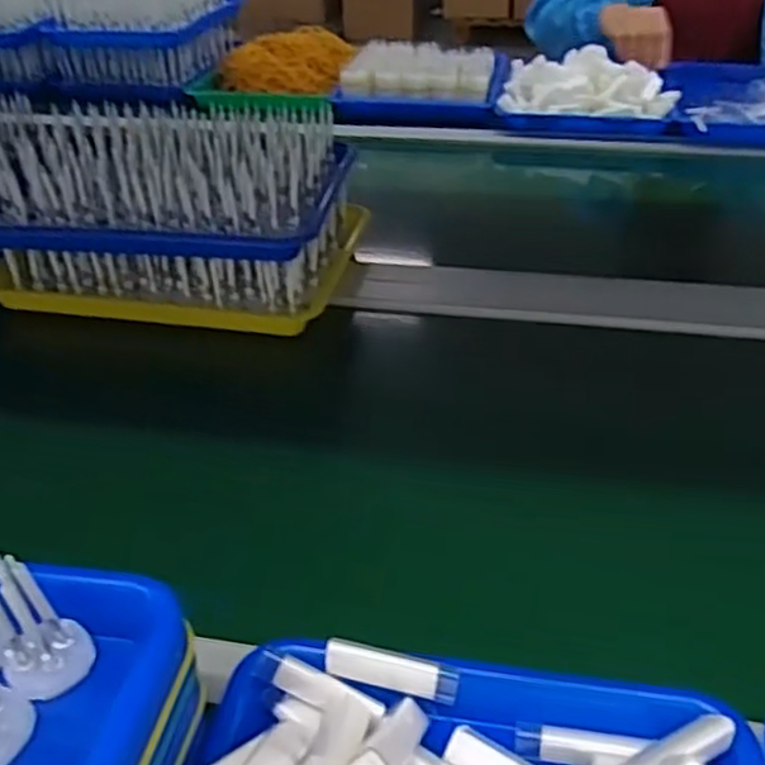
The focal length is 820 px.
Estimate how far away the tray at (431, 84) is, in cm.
126.2
